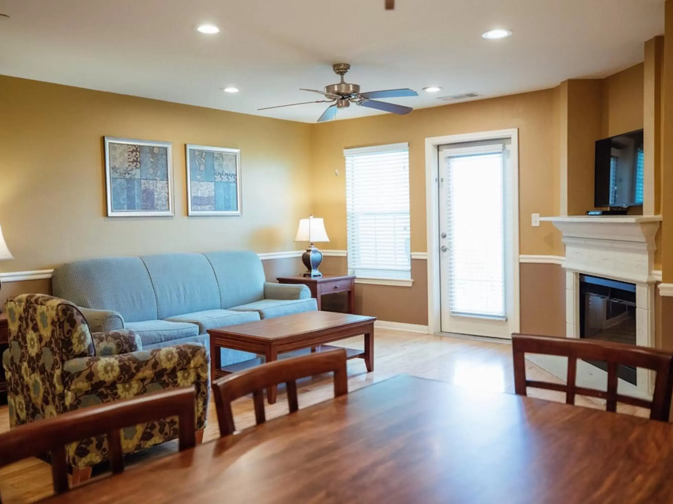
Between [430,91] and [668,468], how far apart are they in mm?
4690

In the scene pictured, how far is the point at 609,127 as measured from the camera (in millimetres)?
4996

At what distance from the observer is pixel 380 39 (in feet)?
12.7

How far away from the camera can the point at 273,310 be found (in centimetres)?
519

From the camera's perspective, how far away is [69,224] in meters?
4.89

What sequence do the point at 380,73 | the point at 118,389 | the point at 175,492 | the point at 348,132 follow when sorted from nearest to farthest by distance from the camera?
1. the point at 175,492
2. the point at 118,389
3. the point at 380,73
4. the point at 348,132

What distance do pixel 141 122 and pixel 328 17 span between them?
260 centimetres

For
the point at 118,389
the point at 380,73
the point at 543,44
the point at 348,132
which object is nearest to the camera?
the point at 118,389

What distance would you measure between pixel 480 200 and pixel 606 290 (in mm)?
1788

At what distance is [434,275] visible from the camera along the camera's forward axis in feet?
20.6

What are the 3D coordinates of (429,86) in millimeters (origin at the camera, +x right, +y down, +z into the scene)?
(801, -1435, 5210)

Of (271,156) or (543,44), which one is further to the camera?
(271,156)

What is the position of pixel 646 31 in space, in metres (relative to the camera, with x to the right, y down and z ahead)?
(1.97, -1.40, 3.82)

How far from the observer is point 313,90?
3.90 metres

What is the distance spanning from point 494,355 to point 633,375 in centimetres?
129

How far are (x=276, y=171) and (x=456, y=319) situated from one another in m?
2.54

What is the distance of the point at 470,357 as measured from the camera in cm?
529

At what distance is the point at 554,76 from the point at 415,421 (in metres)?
4.29

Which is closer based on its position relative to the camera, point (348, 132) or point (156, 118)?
point (156, 118)

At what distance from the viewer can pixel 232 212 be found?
620 cm

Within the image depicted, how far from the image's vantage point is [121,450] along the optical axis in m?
1.22

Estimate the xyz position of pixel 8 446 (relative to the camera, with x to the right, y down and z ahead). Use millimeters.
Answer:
(-568, 337, 1040)

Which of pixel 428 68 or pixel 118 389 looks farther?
pixel 428 68
